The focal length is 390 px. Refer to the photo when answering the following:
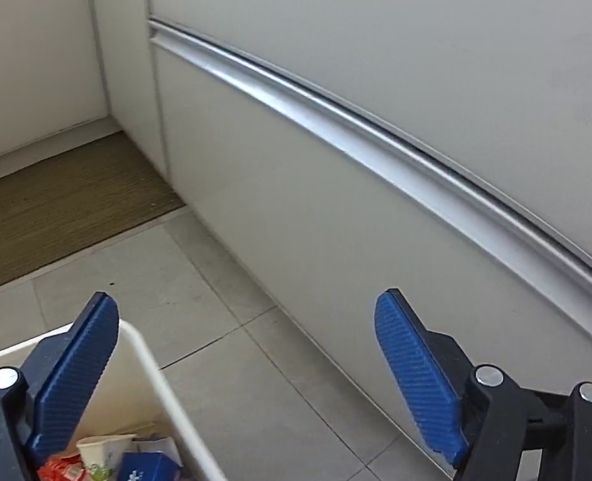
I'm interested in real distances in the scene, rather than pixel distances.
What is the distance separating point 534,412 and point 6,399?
0.112m

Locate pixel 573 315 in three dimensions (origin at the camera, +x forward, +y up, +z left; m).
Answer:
(0.201, -0.052, -0.177)

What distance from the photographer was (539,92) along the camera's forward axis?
172mm

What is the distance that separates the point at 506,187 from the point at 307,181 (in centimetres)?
20.1

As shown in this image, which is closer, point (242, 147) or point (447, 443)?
point (447, 443)

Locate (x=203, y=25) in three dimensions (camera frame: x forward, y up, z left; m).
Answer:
(0.395, 0.246, 0.102)

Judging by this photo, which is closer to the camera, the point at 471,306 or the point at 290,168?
the point at 471,306

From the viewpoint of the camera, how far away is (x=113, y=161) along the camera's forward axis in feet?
3.001

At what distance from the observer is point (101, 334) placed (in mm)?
93

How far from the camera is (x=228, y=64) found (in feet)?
1.296

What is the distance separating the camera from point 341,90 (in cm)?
28.8

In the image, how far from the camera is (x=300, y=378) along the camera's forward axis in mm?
572

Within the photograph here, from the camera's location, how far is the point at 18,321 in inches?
22.52

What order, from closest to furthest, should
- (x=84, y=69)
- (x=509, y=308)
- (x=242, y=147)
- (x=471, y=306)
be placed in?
(x=509, y=308), (x=471, y=306), (x=242, y=147), (x=84, y=69)

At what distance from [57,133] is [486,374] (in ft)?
3.544

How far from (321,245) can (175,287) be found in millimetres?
369

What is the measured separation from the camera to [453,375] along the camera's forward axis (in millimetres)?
81

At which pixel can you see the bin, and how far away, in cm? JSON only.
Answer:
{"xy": [114, 397], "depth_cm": 35.8}
